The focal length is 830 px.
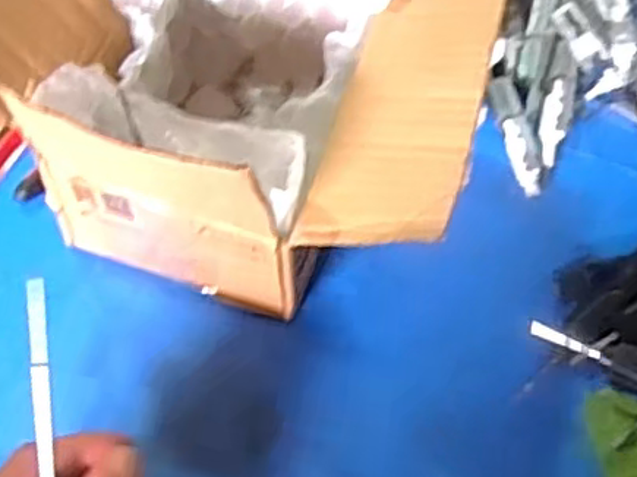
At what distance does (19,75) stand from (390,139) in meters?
0.202

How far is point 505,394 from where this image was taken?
487mm

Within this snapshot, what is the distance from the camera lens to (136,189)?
0.427 metres

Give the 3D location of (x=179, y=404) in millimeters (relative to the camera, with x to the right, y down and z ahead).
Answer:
(-79, 91, 477)

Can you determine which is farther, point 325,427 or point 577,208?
point 577,208

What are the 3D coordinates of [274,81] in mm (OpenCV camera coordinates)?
(-31, -111, 568)

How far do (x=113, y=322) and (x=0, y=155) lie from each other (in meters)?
0.147

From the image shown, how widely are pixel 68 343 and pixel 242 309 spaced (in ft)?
0.347

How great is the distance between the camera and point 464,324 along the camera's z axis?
508 mm

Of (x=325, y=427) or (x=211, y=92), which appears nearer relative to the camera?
(x=325, y=427)

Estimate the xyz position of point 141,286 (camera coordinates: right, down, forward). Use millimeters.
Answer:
(-110, 27, 513)

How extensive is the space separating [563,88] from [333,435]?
28.8 cm

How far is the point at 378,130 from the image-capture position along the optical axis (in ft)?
1.439

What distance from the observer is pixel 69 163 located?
42.6cm

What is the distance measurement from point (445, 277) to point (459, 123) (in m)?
0.127

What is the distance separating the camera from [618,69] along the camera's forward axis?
1.889ft

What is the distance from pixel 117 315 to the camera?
0.507m

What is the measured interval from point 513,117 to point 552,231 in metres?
0.087

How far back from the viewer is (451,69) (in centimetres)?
44.3

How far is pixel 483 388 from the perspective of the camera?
489 mm
